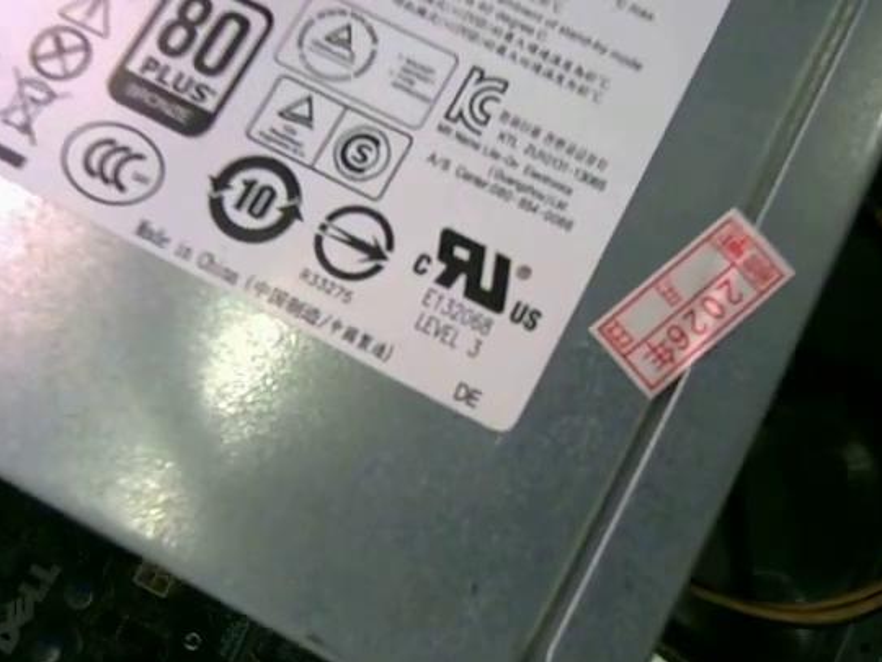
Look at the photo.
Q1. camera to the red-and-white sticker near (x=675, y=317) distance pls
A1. 1.9in.

